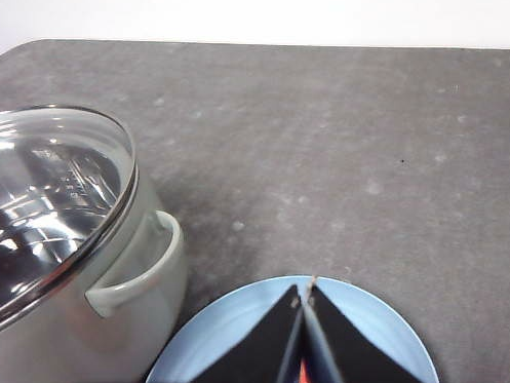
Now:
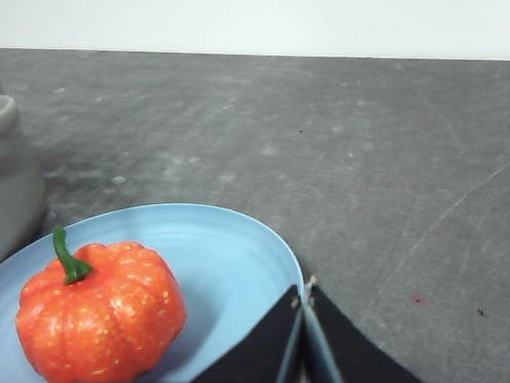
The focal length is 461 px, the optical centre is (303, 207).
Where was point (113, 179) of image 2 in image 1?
[232, 225]
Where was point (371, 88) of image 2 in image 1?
[471, 97]
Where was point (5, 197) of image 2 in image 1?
[168, 291]
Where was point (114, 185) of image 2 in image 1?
[235, 233]
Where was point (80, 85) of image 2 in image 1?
[176, 95]
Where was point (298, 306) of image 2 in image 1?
on the gripper
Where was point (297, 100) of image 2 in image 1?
[393, 114]
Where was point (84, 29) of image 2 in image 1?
[168, 21]
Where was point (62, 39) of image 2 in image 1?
[146, 31]
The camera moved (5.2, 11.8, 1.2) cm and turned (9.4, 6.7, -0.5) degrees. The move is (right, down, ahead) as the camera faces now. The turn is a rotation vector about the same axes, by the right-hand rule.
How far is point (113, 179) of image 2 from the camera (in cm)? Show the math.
Same point in image 1: (232, 225)
Lens distortion: small
With the camera's turn undone = (232, 225) rotated by (-9.4, -6.7, 0.5) degrees = (173, 303)
Disparity in y = 303 - 179 = 124 px
Pixels from centre = 303 - 207 = 96 px
Depth = (focal length × move down - pixels from centre × move ahead) / disparity = (461 × 11.8 - 96 × 1.2) / 124 = (5439.8 - 115.2) / 124 = 5324.6 / 124 = 42.9 cm
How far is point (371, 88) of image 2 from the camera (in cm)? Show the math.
Same point in image 1: (471, 97)
Lens distortion: small
With the camera's turn undone = (471, 97) rotated by (-9.4, -6.7, 0.5) degrees = (409, 178)
Disparity in y = 178 - 88 = 90 px
Pixels from centre = 178 - 207 = -29 px
Depth = (focal length × move down - pixels from centre × move ahead) / disparity = (461 × 11.8 - (-29) × 1.2) / 90 = (5439.8 - (-34.8)) / 90 = 5474.6 / 90 = 60.8 cm
